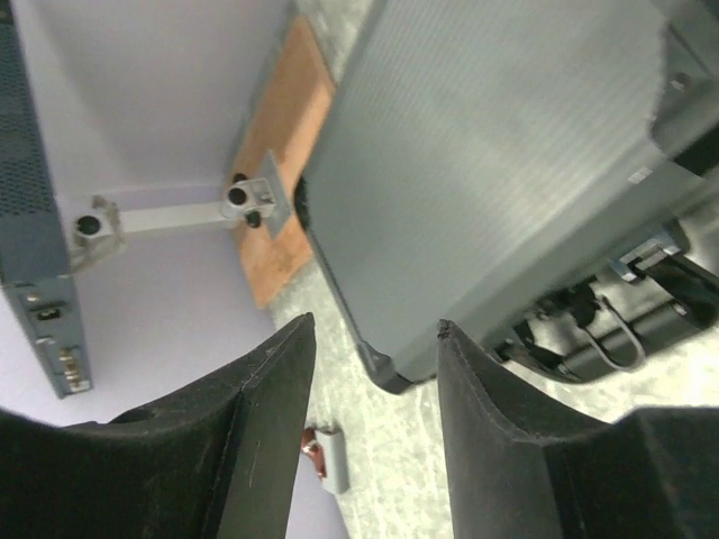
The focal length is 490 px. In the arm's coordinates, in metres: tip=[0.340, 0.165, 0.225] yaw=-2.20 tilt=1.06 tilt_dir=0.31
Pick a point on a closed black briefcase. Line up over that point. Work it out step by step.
Closed black briefcase: pixel (491, 168)
Going straight down, the gripper lands at: (657, 242)
Offset right in the picture: about -0.062 m
Offset up in the picture: about 0.033 m
Picture right, in the arm's axes = (cos(yaw), sin(yaw)) = (cos(-2.20), sin(-2.20)) = (-0.589, -0.808)
Picture up, in the arm's axes = (-sin(yaw), cos(yaw)) = (0.808, -0.589)
Move = offset right * picture right + offset up * picture up = -0.062 * (-0.589, -0.808) + 0.033 * (0.808, -0.589) = (0.063, 0.031) m
Goal = tip + move = (0.340, 0.165) + (0.063, 0.031) = (0.403, 0.196) m
Length of the move = sqrt(0.063^2 + 0.031^2) = 0.070 m
Lined up already (within 0.02 m)? 0.070 >= 0.02, so no
